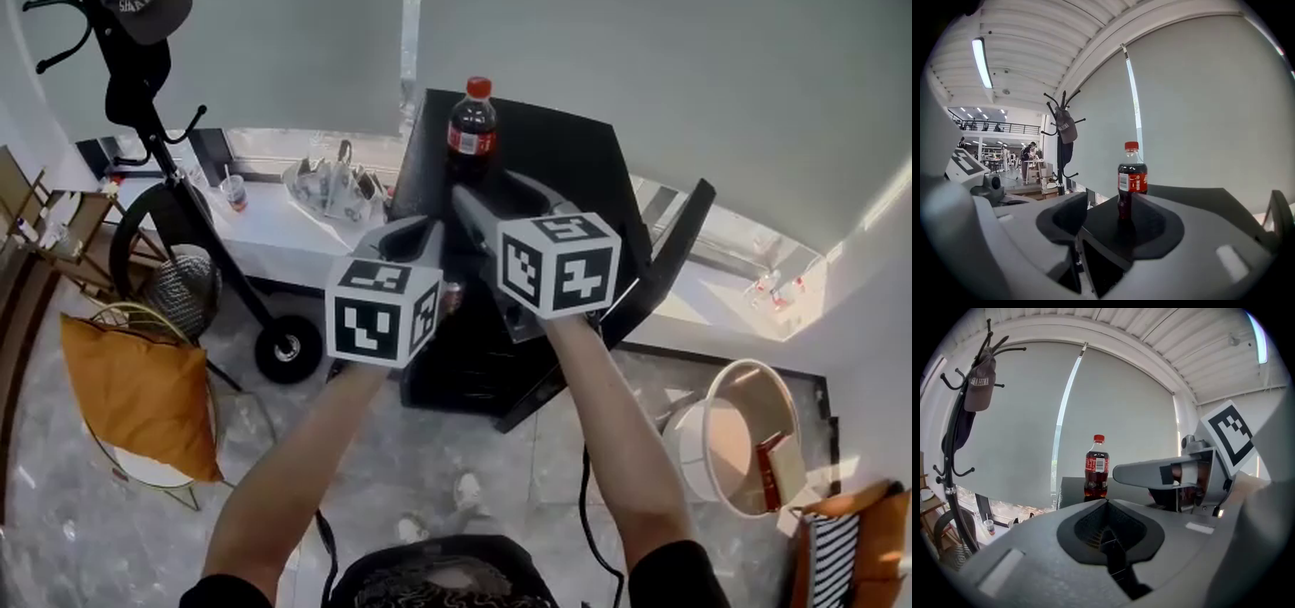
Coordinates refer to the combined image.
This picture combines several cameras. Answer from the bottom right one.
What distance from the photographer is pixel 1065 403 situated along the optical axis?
0.630 metres

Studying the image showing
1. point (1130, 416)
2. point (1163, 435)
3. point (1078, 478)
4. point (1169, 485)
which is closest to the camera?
point (1169, 485)

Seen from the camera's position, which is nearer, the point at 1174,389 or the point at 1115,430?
the point at 1115,430

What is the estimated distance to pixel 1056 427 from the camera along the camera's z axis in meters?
0.609

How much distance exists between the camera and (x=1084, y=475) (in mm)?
696

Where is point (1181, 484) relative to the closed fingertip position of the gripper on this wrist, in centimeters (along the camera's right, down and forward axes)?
(7.3, -2.3, -3.3)

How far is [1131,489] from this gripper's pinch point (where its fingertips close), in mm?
227

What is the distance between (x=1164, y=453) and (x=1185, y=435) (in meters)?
0.662

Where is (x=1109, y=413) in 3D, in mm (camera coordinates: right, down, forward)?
(20, -404, 787)

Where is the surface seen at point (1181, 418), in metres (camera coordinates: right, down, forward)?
(1.368, -0.692, 1.278)

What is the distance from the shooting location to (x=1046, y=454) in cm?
58.1

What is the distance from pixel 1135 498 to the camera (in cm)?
22.3

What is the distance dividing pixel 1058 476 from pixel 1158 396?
1.713m

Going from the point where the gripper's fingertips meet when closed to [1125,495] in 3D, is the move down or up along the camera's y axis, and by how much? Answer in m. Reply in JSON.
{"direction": "down", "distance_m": 0.062}

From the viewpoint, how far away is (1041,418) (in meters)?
0.558

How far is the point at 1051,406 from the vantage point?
58.7 centimetres

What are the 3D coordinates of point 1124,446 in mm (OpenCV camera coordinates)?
(163, -97, 847)

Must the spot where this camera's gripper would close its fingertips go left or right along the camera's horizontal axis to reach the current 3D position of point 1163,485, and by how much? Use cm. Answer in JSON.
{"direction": "right", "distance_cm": 5.0}

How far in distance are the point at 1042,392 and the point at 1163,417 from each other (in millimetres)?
1497

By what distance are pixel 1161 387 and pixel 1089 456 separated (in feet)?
6.092

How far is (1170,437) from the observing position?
1204 mm

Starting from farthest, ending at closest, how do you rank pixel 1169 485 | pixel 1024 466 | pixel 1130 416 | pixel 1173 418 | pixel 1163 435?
1. pixel 1173 418
2. pixel 1163 435
3. pixel 1130 416
4. pixel 1024 466
5. pixel 1169 485

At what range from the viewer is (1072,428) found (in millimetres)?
661

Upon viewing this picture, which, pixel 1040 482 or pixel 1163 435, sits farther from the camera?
pixel 1163 435

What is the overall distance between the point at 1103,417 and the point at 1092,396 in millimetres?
228

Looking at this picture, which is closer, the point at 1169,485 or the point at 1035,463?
the point at 1169,485

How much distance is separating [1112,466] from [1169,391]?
73.16 inches
